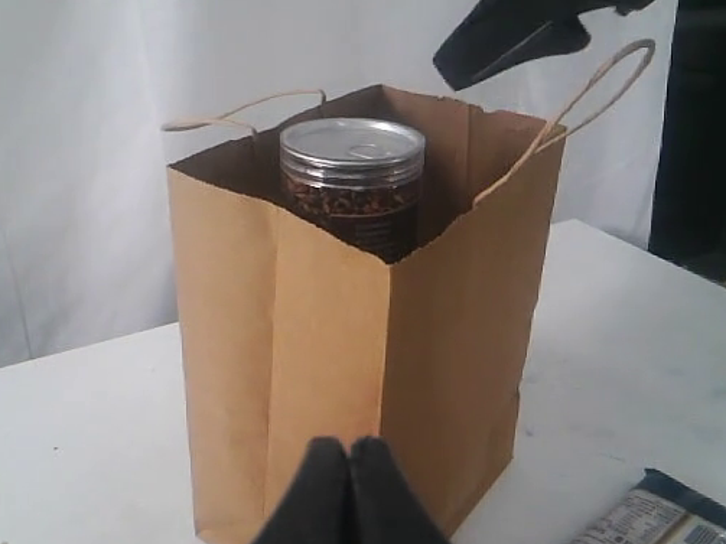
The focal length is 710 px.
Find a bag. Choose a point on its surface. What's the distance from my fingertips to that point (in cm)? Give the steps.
Where the fingertips would meet: pixel (347, 489), depth: about 12.0 cm
Bag: pixel (312, 338), depth: about 33.0 cm
Ahead = object depth - fingertip depth = 33.0 - 12.0 = 21.0 cm
Right of the fingertips: about -1.4 cm
Down from the fingertips: about -1.4 cm
Total distance = sqrt(ahead^2 + right^2 + down^2) = sqrt(21.0^2 + (-1.4)^2 + (-1.4)^2) = 21.1 cm
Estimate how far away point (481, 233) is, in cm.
34.3
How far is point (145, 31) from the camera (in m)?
0.685
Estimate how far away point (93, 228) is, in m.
0.747
